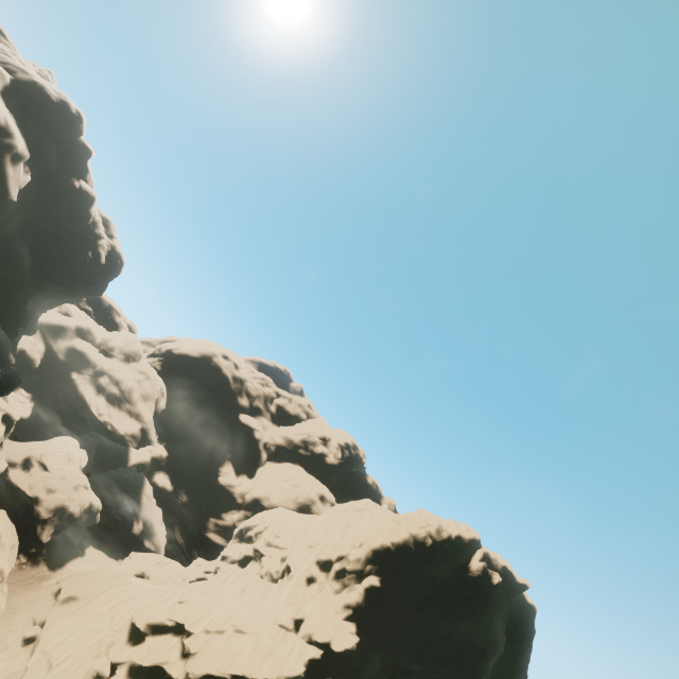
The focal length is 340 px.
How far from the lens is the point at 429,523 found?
44.6 metres

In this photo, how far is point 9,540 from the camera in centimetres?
3350

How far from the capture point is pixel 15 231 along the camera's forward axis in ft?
144

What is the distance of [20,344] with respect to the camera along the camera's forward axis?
64312 mm

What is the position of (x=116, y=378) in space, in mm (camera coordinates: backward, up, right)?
(-76312, -8704, -50199)

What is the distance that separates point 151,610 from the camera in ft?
119

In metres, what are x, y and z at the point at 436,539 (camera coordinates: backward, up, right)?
(-43.12, -25.40, 12.33)

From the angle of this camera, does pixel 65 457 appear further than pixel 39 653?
Yes

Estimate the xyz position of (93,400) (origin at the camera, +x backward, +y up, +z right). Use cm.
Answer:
(-6900, -1240, -4992)

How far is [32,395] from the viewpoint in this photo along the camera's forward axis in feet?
216

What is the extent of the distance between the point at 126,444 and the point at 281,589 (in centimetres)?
4394

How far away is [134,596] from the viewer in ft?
135

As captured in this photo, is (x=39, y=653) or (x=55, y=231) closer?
(x=39, y=653)

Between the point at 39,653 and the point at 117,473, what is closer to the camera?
the point at 39,653

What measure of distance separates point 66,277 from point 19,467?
91.0 ft

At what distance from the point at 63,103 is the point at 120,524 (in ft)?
229

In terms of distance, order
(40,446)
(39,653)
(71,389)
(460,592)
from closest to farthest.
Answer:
1. (39,653)
2. (460,592)
3. (40,446)
4. (71,389)

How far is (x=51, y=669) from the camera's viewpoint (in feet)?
98.6

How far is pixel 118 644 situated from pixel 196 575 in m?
22.4

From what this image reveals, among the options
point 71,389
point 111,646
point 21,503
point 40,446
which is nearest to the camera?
point 111,646

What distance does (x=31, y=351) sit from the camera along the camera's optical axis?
6725 centimetres

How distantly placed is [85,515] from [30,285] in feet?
113

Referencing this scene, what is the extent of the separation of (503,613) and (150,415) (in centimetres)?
7328
